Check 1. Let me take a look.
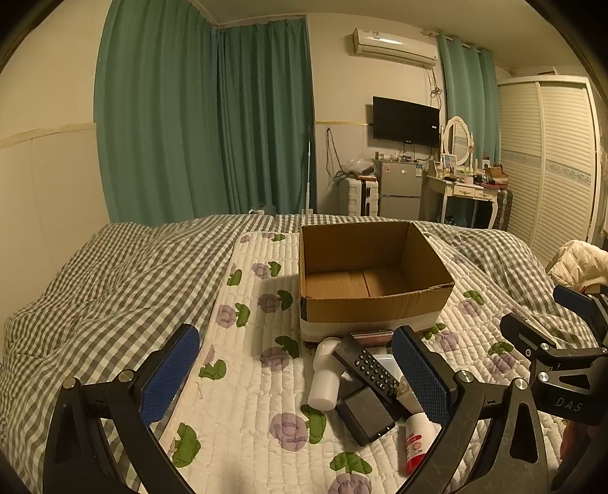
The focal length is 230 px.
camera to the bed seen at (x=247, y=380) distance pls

0.264m

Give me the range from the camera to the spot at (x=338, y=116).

1.886m

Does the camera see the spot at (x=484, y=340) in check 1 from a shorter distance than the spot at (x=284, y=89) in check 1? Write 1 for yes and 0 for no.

1

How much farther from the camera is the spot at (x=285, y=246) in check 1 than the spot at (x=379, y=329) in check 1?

0.262m

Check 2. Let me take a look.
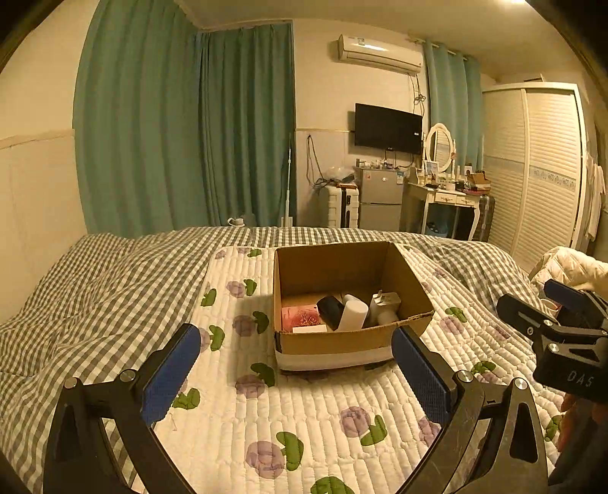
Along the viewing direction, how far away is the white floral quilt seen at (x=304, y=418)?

0.241m

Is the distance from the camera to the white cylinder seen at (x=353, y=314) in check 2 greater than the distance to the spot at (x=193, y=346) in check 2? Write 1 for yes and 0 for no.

1

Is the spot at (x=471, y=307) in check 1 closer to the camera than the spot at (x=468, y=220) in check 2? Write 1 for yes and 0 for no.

1

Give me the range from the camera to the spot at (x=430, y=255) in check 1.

0.337m

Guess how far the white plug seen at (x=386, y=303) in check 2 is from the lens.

0.365m

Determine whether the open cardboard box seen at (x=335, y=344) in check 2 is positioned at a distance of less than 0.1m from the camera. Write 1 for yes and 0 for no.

0

